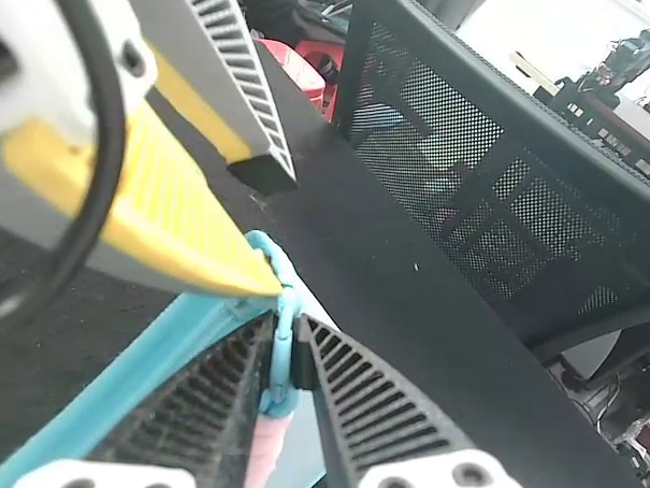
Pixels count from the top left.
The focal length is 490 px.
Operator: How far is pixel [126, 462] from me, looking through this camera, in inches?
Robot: 3 inches or so.
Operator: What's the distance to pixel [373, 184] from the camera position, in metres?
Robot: About 0.58 metres from the camera.
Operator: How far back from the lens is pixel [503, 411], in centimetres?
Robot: Roughly 43 centimetres from the viewpoint.
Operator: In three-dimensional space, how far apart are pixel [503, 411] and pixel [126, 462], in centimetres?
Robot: roughly 41 centimetres
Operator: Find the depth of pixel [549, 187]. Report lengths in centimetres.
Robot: Maybe 46 centimetres.
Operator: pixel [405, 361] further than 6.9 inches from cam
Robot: Yes.
